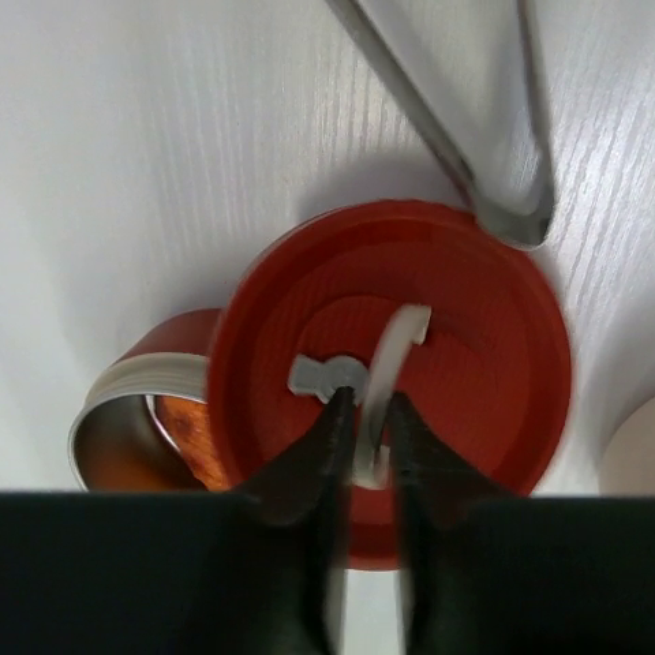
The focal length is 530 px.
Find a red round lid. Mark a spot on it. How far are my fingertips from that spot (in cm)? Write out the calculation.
Where the fingertips would meet: pixel (374, 401), depth ≈ 14.9 cm
Red round lid: pixel (486, 378), depth ≈ 16.5 cm
Forward = object depth - fingertip depth = 16.5 - 14.9 = 1.6 cm
Right of the fingertips ≈ 3.4 cm
Down from the fingertips ≈ -0.5 cm
Distance = √(forward² + right² + down²) = √(1.6² + 3.4² + (-0.5)²) = 3.8 cm
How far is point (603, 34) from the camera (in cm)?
13.8
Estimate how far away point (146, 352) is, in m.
0.189
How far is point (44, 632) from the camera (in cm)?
3.0
